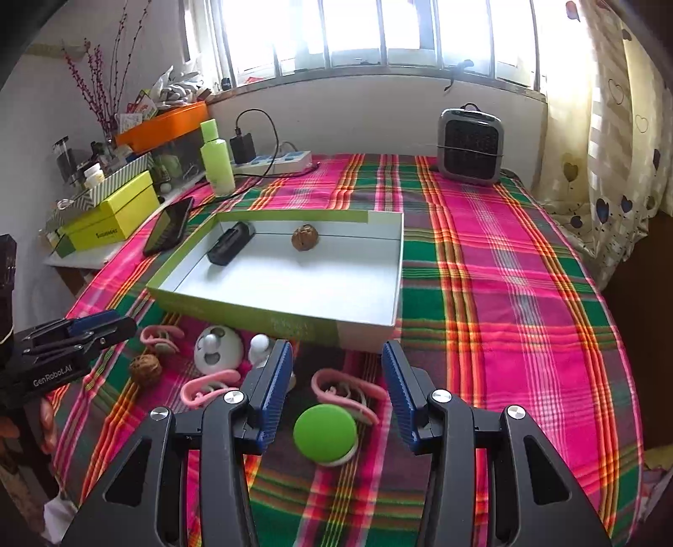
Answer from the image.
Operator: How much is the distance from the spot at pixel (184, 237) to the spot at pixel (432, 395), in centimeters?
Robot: Close to 39.9 cm.
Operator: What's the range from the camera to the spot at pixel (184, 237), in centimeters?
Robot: It's 35.2 cm away.
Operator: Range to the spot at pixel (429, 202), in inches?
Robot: Close to 13.7 in.
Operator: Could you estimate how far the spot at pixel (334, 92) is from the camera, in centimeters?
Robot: Somewhere near 52.5 cm.
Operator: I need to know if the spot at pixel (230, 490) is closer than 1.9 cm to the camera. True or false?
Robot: False
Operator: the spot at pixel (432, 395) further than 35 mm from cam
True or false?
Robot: True
